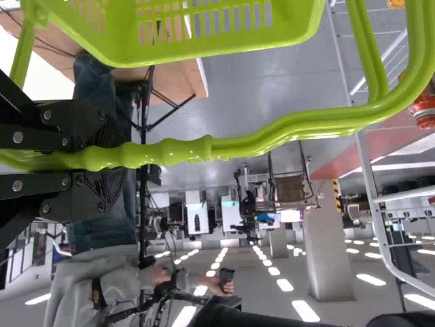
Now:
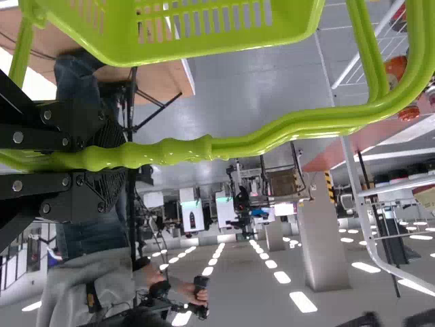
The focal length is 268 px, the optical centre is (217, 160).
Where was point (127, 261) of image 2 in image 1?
[133, 259]
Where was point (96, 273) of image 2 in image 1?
[101, 269]
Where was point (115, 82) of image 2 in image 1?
[131, 81]
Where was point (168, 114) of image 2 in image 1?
[181, 115]
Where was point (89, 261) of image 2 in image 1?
[96, 257]
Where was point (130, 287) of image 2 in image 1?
[135, 285]
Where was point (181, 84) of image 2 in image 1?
[195, 85]
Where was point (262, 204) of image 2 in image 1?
[268, 210]
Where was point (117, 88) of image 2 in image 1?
[134, 87]
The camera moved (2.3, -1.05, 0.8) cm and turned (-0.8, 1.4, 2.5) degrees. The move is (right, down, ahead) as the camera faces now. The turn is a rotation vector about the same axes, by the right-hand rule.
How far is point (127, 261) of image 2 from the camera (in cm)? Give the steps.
Match in image 1: (133, 259)
Lens distortion: small
Without the rotation = (133, 259) rotated by (0.8, -1.4, -2.5) degrees = (131, 259)
Disparity in x = 131 − 127 = 4 px, too small to triangulate
Depth ≈ 112.7 cm
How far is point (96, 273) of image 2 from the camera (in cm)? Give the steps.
Match in image 1: (101, 269)
Lens distortion: small
Without the rotation = (101, 269) rotated by (0.8, -1.4, -2.5) degrees = (99, 271)
Disparity in x = 99 − 96 = 3 px, too small to triangulate
Depth ≈ 103.0 cm
